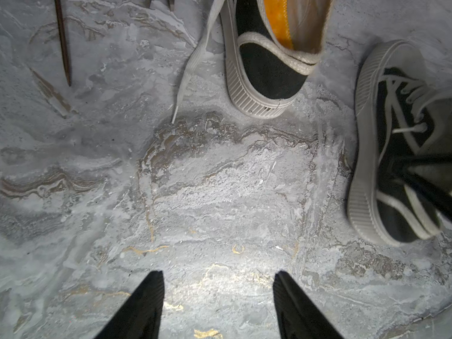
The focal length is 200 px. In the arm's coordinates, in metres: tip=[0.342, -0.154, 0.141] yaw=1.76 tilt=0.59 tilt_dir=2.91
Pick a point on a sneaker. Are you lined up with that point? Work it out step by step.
Sneaker: at (267, 76)
Spot straight below the gripper: (188, 227)
Offset right in the picture ~ 0.065 m
Offset up in the picture ~ 0.136 m
Picture right, in the arm's axes = (cos(yaw), sin(yaw)) = (cos(1.76), sin(1.76)) = (-0.188, 0.982)
Picture up, in the arm's axes = (-sin(yaw), cos(yaw)) = (-0.982, -0.188)
Move = offset right * picture right + offset up * picture up = 0.065 * (-0.188, 0.982) + 0.136 * (-0.982, -0.188) = (-0.146, 0.038) m
Goal = tip + move = (0.342, -0.154) + (-0.146, 0.038) = (0.196, -0.116) m
Length of the move = sqrt((-0.146)**2 + 0.038**2) = 0.151 m
Lined up (within 0.02 m)? 0.151 >= 0.02, so no
